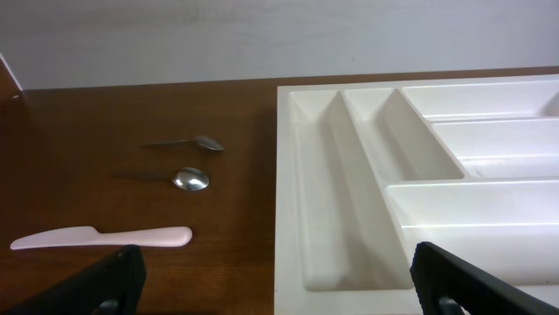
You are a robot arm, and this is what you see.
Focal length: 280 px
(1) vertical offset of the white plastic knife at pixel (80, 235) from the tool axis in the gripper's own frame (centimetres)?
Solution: 12.0 centimetres down
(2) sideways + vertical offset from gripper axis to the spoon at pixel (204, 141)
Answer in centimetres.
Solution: 10.5 centimetres to the left, 8.0 centimetres down
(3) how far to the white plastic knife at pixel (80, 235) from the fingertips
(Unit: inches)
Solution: Around 10.8 inches
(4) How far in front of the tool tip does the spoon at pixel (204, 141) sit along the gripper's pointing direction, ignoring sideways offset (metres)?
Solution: Around 0.294 metres
